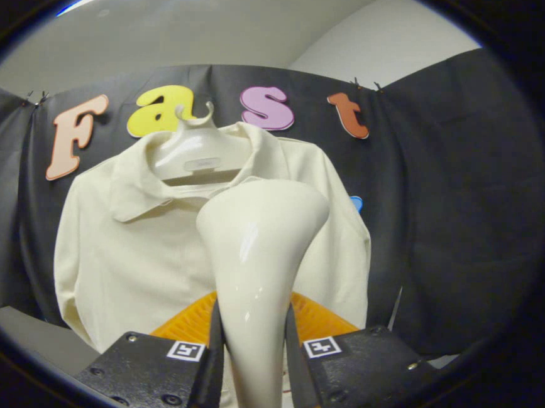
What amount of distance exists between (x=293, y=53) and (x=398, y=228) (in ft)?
7.08

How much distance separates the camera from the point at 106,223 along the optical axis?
0.17m

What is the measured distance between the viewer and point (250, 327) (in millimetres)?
93

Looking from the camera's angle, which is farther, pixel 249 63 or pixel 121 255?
pixel 249 63

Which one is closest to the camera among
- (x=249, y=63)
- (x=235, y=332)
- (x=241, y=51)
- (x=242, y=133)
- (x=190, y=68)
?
(x=235, y=332)

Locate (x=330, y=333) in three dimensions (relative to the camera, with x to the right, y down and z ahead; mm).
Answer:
(31, 74, 81)

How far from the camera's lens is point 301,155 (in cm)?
29.5

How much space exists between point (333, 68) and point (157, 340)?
1906 millimetres

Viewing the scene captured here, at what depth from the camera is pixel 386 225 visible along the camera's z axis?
0.71 meters

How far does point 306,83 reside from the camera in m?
0.74

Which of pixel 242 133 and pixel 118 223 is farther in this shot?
pixel 242 133

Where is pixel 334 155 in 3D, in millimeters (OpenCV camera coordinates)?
(226, -199, 700)

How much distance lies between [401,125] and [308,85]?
529 mm

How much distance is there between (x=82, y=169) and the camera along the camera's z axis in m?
0.40

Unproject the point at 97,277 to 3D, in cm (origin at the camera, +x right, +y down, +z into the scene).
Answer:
(-19.4, 9.6, 15.3)

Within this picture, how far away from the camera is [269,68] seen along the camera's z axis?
0.71m

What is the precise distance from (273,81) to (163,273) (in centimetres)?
83.1

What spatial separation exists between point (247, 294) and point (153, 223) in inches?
5.85

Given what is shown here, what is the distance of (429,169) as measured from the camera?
2.345ft

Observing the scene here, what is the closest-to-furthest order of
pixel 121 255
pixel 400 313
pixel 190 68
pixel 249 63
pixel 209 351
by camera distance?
pixel 209 351
pixel 121 255
pixel 190 68
pixel 400 313
pixel 249 63

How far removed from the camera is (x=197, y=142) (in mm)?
247

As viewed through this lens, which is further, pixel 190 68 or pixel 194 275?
pixel 190 68

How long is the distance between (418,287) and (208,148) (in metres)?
1.02
